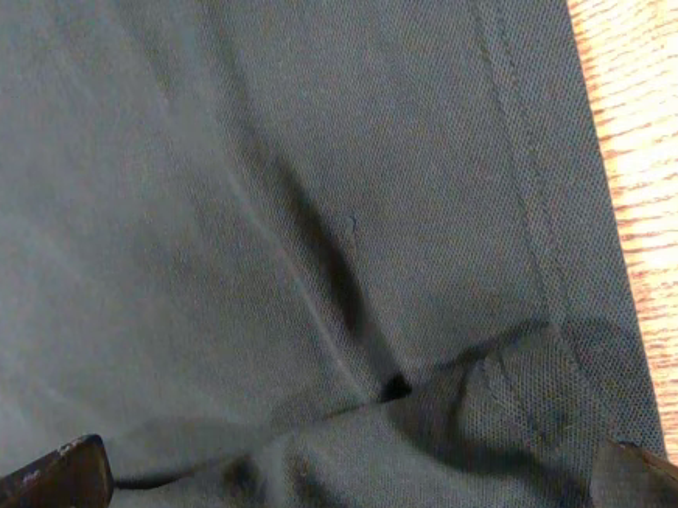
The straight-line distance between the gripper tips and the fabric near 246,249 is 8.4 cm.
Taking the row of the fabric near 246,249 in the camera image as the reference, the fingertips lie below it.
